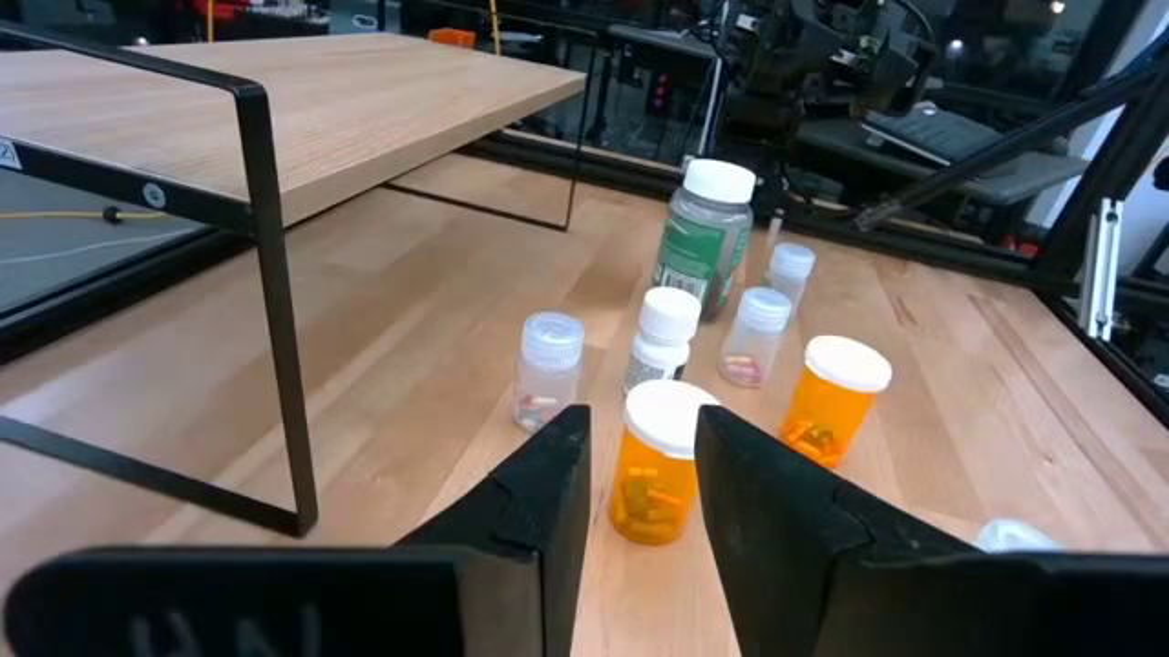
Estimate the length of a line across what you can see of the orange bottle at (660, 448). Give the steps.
Actual size ≈ 7.7 cm
Endpoints: (637, 543), (677, 380)
Apparent size = √((677 − 637)² + (543 − 380)²) = 168 px
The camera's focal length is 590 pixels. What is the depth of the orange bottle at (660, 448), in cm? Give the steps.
Depth = focal length × actual size / apparent size = 590 × 7.7 / 168 = 27.0 cm
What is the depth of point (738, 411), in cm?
38.4
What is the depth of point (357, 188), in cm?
22.7
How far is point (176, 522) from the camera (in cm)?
24.0
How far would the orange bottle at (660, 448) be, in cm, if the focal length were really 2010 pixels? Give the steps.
Depth = focal length × actual size / apparent size = 2010 × 7.7 / 168 = 92.1 cm
